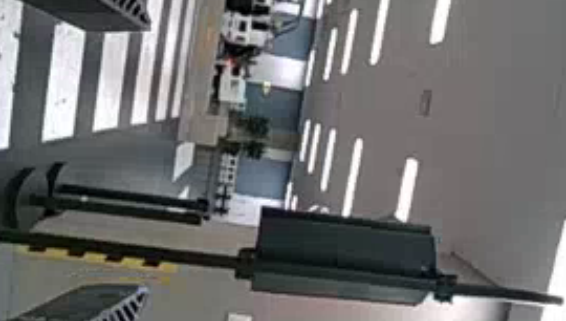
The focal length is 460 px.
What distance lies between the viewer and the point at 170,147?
6005mm

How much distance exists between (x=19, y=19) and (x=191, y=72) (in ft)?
15.64

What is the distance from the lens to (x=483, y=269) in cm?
285.8

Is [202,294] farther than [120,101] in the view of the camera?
No

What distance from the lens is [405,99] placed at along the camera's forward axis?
190.69 inches

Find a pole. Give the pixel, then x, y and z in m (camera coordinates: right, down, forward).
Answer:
(344, 257), at (0.238, 0.368, 1.721)

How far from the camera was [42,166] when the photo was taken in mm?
2463

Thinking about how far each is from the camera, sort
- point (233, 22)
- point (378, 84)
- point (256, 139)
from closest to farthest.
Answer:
point (378, 84) < point (233, 22) < point (256, 139)

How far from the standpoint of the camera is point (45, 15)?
2234mm

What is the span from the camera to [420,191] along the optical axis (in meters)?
4.10

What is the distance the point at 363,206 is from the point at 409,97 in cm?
170.1

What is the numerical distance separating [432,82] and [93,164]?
2.97 m

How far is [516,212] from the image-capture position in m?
2.59

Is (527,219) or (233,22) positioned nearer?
(527,219)

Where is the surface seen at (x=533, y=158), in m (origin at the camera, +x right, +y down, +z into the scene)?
(1.434, -0.012, 2.496)

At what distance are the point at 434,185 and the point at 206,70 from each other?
4.13m

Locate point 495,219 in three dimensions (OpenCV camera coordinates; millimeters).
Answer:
(1352, 374, 2793)

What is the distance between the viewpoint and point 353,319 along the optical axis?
2413mm
